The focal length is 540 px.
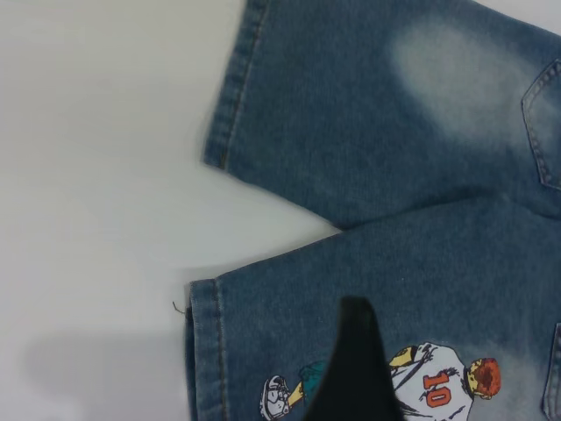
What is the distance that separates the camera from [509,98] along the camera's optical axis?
449mm

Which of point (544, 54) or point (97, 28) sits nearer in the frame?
point (97, 28)

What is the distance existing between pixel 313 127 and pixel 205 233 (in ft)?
0.366

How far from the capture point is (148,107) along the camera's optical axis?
365 mm

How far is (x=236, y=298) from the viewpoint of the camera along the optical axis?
0.341 metres

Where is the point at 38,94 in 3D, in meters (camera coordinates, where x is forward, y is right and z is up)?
(0.348, -0.159, 0.079)

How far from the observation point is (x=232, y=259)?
1.156 ft

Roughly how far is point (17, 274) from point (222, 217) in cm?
12.5

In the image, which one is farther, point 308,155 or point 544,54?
point 544,54

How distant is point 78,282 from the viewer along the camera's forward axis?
32.4cm

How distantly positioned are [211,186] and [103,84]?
3.87 inches

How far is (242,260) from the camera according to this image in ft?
1.161

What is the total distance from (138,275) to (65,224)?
0.054 m

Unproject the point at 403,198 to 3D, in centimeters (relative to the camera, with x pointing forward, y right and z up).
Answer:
(39.3, 8.6, 1.4)

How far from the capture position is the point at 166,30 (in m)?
0.384

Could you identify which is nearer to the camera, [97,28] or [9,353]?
[9,353]

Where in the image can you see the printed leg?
(386, 333)

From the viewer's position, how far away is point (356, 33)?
1.383 feet
